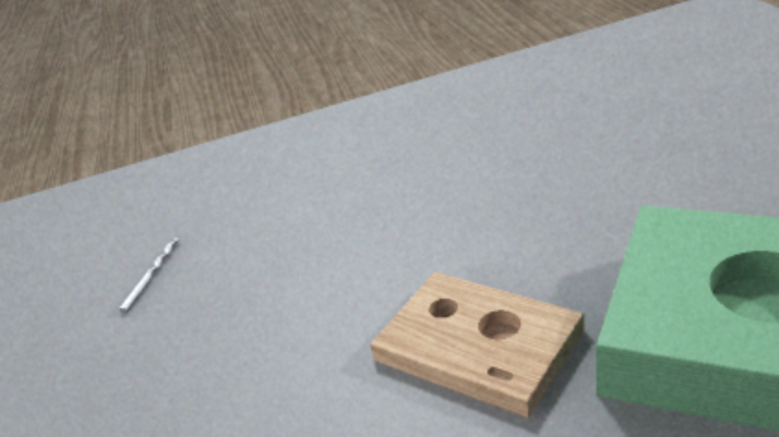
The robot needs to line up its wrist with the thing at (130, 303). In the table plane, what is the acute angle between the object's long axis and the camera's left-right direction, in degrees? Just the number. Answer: 76
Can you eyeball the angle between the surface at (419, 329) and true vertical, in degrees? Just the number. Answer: 90
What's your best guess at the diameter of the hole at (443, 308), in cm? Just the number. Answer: 1.4
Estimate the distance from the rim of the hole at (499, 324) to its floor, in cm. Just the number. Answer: 0.9
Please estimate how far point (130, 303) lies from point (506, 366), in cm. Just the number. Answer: 22.6
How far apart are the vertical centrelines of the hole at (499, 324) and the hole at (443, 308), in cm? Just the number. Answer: 3.1
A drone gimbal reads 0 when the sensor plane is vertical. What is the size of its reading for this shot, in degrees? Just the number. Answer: 34
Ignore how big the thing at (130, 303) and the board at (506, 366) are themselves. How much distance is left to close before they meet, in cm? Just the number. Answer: 15.7
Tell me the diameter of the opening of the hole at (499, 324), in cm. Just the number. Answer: 2.0
